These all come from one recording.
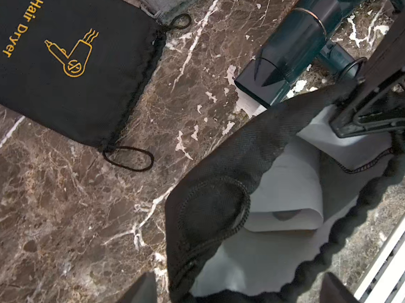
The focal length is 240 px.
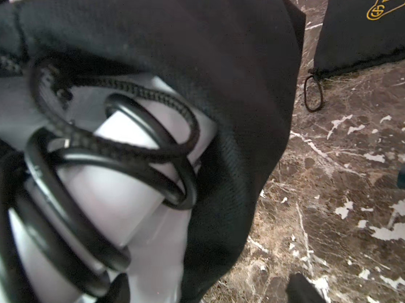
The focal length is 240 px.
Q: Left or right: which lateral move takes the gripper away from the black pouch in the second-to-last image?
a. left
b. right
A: b.
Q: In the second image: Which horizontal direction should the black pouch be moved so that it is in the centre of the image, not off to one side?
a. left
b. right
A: a.
